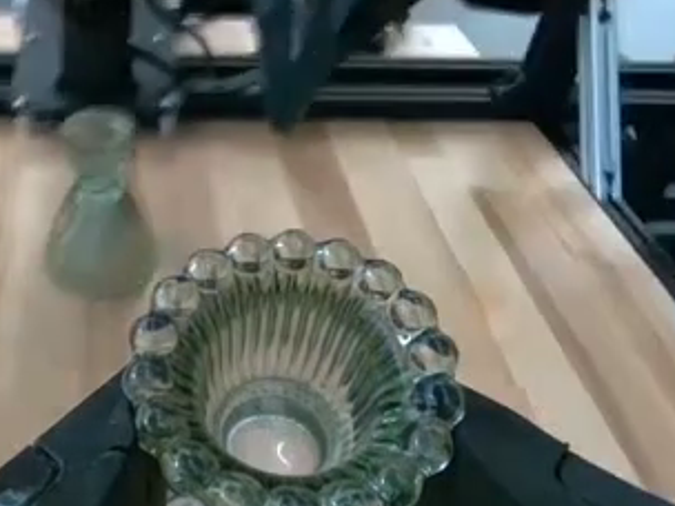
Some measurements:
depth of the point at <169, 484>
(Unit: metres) Roughly 0.084 m.
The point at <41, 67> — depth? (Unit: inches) Roughly 19.1 in.
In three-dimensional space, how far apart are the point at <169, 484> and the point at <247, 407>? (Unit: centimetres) Roughly 1.4 cm.
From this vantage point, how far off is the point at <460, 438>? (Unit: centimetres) Roughly 8.1 cm.
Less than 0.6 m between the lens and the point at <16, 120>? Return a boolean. True
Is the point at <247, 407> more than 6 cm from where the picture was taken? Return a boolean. True
